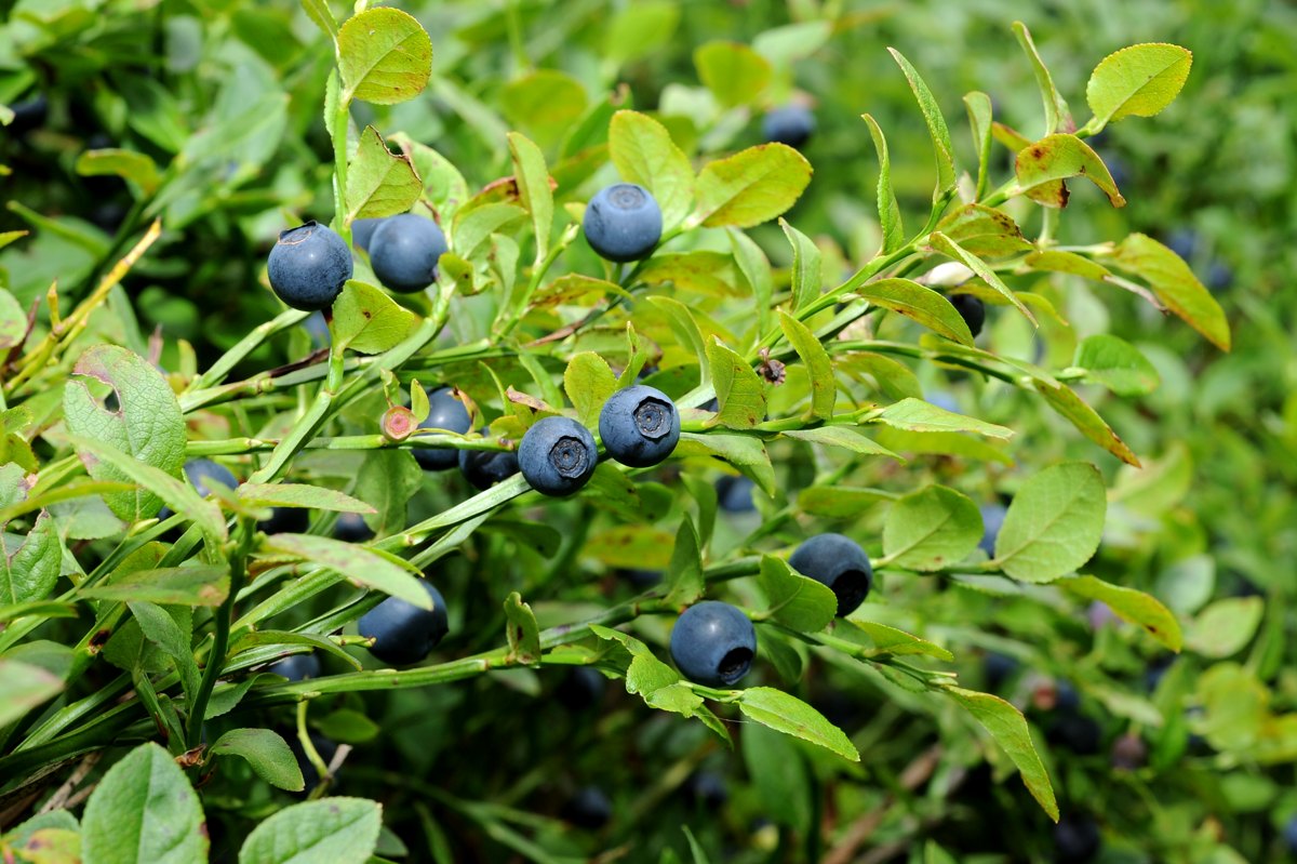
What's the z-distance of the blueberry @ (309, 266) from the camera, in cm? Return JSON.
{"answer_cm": 16.9}
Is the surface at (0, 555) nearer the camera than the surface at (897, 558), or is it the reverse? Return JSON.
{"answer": "surface at (0, 555)"}
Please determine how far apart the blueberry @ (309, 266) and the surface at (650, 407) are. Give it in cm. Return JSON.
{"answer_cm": 3.5}
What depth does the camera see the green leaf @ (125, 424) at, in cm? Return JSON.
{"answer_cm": 16.3}
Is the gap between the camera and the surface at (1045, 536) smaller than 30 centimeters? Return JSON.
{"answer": true}
